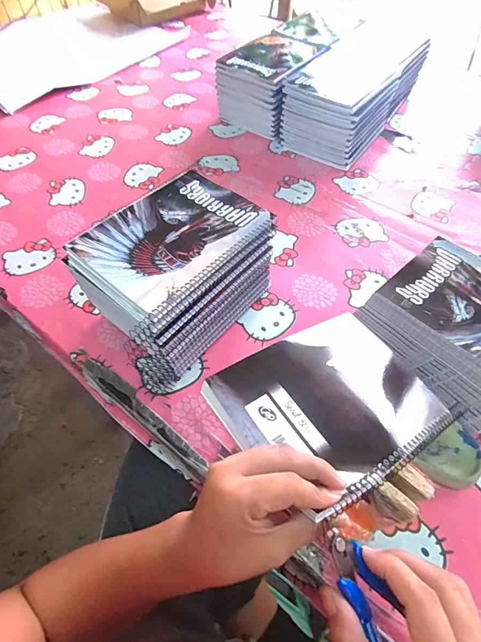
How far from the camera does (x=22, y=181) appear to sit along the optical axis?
0.69 meters

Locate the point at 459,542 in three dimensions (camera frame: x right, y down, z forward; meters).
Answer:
(0.219, 0.222, 0.361)

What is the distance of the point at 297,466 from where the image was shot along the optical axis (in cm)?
23.8

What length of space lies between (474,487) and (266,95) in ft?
2.41

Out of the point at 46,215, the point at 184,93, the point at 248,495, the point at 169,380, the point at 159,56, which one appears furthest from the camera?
the point at 159,56

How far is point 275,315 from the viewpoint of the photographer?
20.36 inches

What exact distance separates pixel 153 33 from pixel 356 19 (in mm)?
854

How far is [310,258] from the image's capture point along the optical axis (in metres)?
0.58

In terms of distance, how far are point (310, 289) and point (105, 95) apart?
2.555ft

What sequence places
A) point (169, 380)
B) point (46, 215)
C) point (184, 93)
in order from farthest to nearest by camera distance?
point (184, 93) > point (46, 215) > point (169, 380)

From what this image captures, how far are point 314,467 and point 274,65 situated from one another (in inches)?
31.26

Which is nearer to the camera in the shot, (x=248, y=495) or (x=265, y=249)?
(x=248, y=495)

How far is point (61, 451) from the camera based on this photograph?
49.45 inches

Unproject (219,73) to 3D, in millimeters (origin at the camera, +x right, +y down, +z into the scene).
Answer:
(-44, -524, 744)

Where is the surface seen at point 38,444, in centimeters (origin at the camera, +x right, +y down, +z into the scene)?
(-74.0, 45.2, 129.6)

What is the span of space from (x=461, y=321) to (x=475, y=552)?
0.23 m

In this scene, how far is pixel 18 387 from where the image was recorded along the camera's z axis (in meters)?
1.39

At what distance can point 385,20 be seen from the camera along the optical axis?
4.638 feet

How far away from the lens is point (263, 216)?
0.43 metres

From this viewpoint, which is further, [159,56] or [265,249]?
[159,56]

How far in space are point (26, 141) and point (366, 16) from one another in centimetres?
142.7

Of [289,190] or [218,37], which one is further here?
[218,37]

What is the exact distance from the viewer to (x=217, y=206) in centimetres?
44.1
